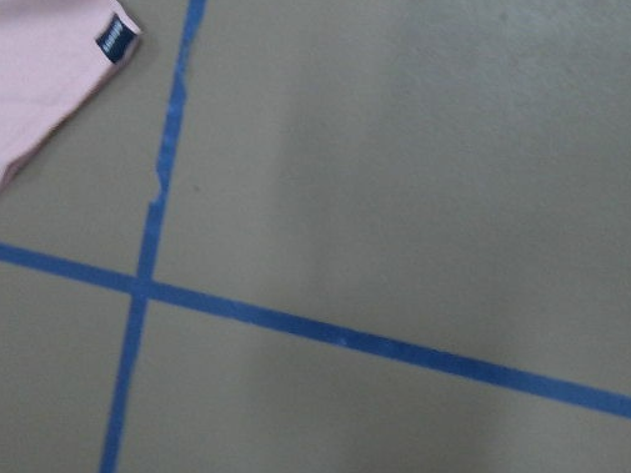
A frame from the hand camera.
(1) what depth is point x=278, y=275 at
Solution: Point x=278, y=275 is at a depth of 0.299 meters.
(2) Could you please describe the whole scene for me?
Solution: The photo looks down at a plain greyish surface marked with two blue lines that cross on the left side. A piece of pink fabric with a small dark tag at its corner pokes in at the top left. The rest of the surface is empty.
(3) Depth ordering question: point x=562, y=171 in front of point x=71, y=449 relative to the camera? Answer yes or no.
Solution: yes
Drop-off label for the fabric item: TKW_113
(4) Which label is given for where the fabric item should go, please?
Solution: TKW_113
(5) Tell me how far into the scene point x=259, y=333 sits, measured from the camera.
Solution: The camera is separated from point x=259, y=333 by 0.300 meters.
(6) Give the depth of the sleeve tag @ x=118, y=39 relative to the camera.
Solution: From the lens, the sleeve tag @ x=118, y=39 is about 0.321 meters away.
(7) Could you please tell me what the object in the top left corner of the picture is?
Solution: Pink fabric with a dark tag
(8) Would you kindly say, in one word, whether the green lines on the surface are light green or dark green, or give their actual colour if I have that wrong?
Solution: Blue
